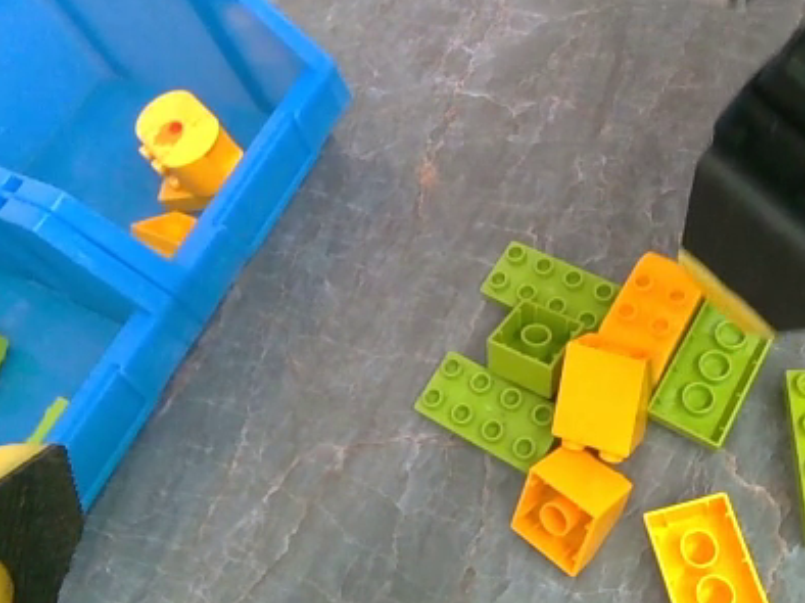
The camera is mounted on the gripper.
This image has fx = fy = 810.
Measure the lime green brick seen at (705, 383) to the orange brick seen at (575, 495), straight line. approx. 7.6 cm
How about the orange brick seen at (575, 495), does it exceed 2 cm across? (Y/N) Y
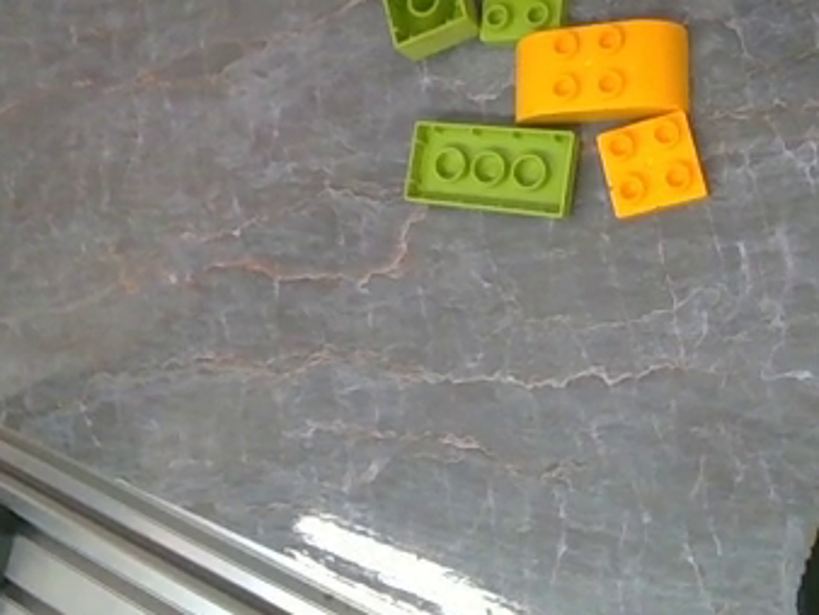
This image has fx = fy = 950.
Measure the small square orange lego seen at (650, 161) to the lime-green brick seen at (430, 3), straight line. approx. 11.1 cm
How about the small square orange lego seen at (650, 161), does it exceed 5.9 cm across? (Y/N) N
